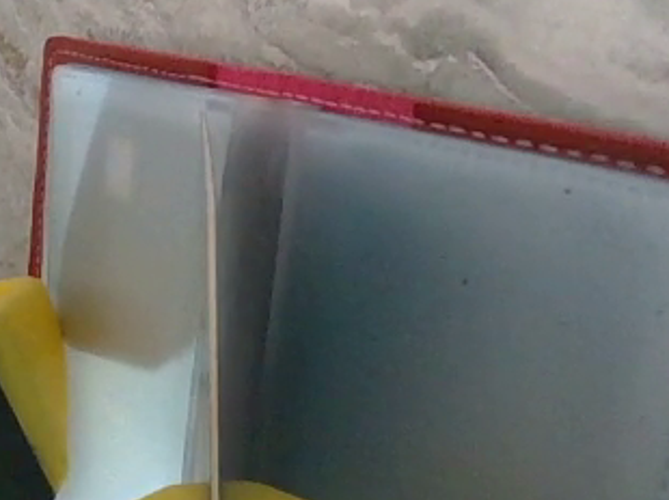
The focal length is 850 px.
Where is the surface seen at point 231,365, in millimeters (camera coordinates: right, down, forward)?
(-15, 17, 122)

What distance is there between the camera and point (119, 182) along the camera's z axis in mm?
140

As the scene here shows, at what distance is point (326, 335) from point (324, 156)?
0.024 meters

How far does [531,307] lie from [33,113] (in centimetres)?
14.1

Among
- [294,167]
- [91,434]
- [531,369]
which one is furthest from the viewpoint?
[91,434]

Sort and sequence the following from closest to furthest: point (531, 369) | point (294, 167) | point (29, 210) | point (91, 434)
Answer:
point (531, 369) < point (294, 167) < point (91, 434) < point (29, 210)

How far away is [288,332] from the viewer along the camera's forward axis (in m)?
0.119

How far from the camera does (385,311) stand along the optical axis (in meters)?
0.106

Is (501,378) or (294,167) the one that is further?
(294,167)

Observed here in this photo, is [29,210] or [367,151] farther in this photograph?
[29,210]

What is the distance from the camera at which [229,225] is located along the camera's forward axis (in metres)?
0.120

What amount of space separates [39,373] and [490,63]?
89mm

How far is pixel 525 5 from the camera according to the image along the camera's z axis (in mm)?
105

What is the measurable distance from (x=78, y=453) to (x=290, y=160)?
8.0 cm

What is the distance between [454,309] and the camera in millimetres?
100

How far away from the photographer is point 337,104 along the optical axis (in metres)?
0.122

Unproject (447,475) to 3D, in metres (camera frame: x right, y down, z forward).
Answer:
(0.013, 0.026, 0.101)

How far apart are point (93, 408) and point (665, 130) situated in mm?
107

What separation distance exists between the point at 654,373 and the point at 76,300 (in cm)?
10.4

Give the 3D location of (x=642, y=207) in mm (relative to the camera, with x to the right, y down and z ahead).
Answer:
(29, -4, 86)

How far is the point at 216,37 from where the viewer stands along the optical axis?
0.475 ft

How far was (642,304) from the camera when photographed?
8.6cm
